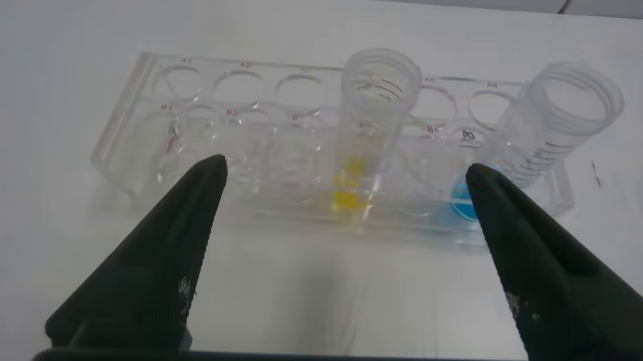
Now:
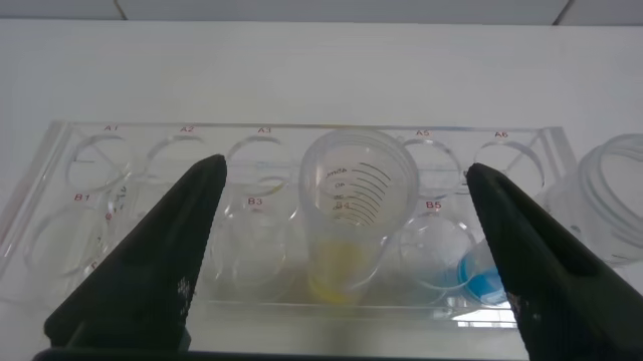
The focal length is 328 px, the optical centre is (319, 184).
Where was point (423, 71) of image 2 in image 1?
[437, 46]
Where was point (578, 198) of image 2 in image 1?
[531, 107]
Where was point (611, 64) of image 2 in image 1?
[606, 50]
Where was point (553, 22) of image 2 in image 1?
[558, 11]
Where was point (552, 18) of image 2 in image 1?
[556, 8]
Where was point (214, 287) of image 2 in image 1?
[251, 201]
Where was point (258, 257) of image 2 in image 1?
[289, 179]
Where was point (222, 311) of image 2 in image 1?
[257, 219]
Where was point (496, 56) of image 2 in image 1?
[503, 37]
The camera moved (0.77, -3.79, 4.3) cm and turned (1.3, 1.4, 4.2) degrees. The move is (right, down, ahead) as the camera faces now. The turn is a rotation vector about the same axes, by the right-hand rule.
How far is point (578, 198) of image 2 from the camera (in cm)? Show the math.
In image 1: (531, 107)
Lens distortion: small
With the camera's turn undone = (531, 107) rotated by (-1.3, -1.4, -4.2) degrees = (513, 101)
Parallax in y = 101 - 198 = -97 px
Pixels from centre = 101 - 184 = -83 px
Depth = (focal length · move down - pixels from centre · move ahead) / parallax = (328 · (-3.79) - (-83) · 4.3) / (-97) = (-1243.12 - (-356.9)) / (-97) = -886.22 / (-97) = 9.1 cm
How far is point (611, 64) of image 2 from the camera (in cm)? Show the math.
In image 1: (606, 50)
Lens distortion: small
With the camera's turn undone = (606, 50) rotated by (-1.3, -1.4, -4.2) degrees = (580, 42)
Parallax in x = 580 - 611 = -31 px
Pixels from centre = 580 - 319 = 261 px
Depth = (focal length · move right - pixels from centre · move ahead) / parallax = (328 · 0.77 - 261 · 4.3) / (-31) = (252.56 - 1122.3) / (-31) = -869.74 / (-31) = 28.1 cm
